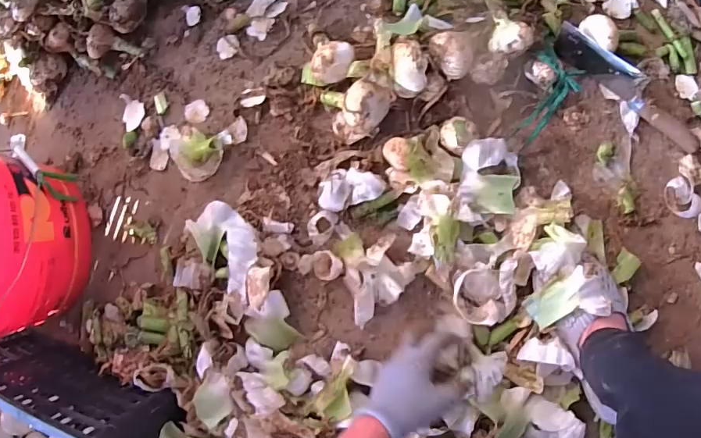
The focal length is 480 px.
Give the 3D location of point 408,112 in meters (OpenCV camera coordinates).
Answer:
(0.064, -0.123, 0.545)

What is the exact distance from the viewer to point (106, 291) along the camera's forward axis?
1.978 ft

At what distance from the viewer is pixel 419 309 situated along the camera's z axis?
0.551 meters

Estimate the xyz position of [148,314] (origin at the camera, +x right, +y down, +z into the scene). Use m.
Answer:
(-0.260, 0.112, 0.559)

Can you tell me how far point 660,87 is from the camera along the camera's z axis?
510mm

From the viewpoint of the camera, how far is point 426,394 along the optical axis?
1.370 ft

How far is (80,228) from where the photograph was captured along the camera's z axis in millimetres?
578

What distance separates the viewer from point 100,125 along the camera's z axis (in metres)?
0.609

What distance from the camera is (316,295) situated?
563 millimetres

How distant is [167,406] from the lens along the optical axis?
51.6 cm

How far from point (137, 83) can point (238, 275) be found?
0.987ft

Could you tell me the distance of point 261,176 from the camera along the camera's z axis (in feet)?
1.887

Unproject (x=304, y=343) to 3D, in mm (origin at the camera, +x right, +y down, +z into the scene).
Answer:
(-60, 147, 564)
